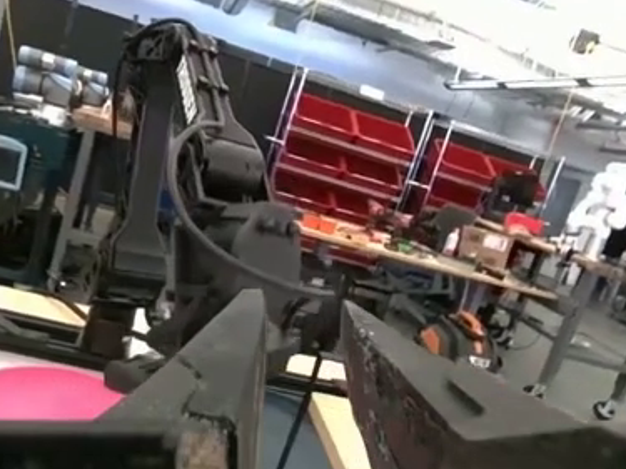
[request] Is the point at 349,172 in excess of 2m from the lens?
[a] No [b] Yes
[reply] [b] Yes
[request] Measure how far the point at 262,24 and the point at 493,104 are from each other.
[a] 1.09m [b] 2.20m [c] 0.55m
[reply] [b] 2.20m
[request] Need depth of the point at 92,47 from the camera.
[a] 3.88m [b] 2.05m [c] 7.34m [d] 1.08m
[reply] [a] 3.88m
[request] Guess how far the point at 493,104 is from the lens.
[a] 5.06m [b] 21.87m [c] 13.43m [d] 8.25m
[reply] [a] 5.06m
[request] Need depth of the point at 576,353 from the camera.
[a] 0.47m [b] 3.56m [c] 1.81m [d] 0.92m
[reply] [b] 3.56m
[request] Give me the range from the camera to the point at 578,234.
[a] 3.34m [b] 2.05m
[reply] [a] 3.34m
